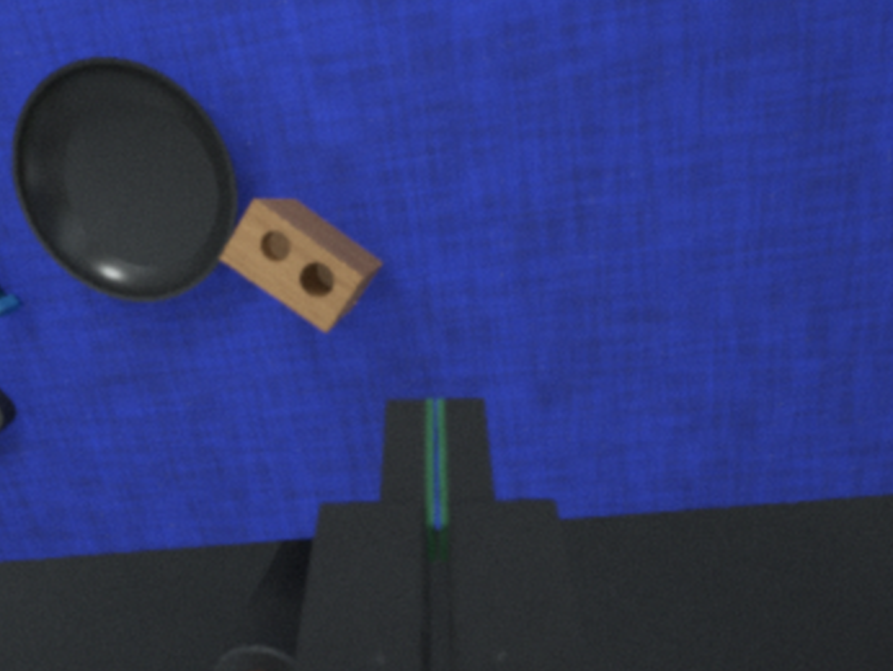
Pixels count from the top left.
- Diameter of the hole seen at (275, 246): 1.7cm
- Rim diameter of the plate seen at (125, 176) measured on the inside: 14.1cm
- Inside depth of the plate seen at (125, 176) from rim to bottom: 1.8cm
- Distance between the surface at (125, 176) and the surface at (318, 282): 15.6cm
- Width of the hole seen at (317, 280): 2.0cm
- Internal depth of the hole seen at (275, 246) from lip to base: 1.4cm
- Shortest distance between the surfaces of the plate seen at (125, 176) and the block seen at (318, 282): 1.6cm
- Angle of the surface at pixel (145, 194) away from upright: 90 degrees
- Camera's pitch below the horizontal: 75 degrees
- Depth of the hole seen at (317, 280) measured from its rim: 3.6cm
